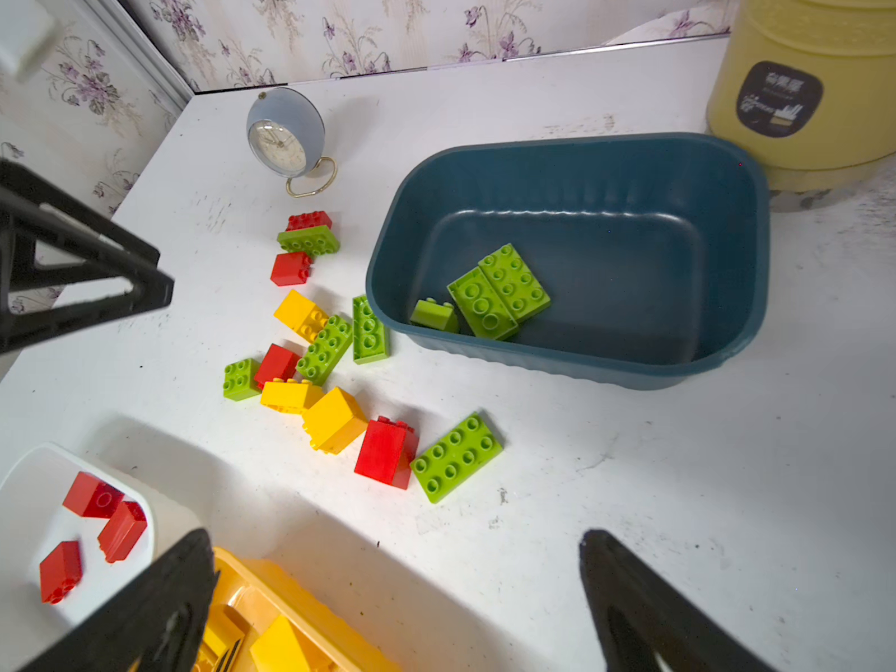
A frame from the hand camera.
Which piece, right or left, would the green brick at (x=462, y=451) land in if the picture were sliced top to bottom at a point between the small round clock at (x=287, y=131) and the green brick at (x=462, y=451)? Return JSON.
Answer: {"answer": "right"}
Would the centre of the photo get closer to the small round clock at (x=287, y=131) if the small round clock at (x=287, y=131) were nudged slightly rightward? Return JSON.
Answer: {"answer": "yes"}
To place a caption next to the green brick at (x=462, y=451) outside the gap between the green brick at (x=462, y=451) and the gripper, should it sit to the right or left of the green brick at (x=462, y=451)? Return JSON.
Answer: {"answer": "right"}
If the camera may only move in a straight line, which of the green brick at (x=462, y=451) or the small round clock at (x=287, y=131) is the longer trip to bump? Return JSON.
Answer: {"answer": "the small round clock"}
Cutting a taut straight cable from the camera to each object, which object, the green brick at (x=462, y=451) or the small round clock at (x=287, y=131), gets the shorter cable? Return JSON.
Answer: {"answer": "the green brick"}
